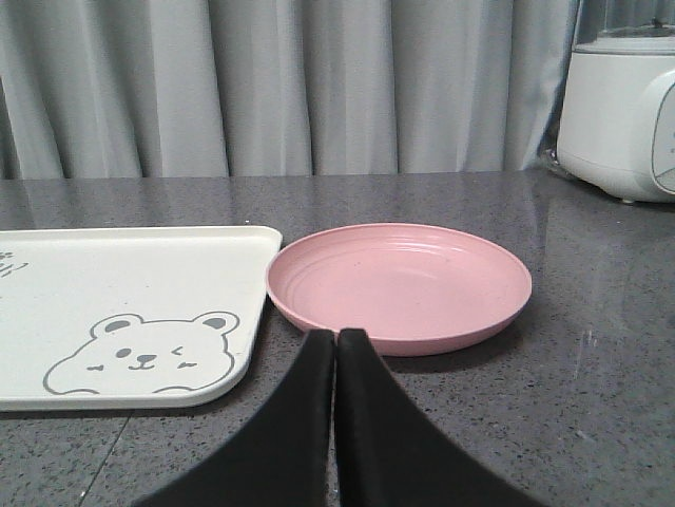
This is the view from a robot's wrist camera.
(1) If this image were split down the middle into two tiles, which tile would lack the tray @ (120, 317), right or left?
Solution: Right.
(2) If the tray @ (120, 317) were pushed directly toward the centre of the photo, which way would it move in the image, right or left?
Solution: Right.
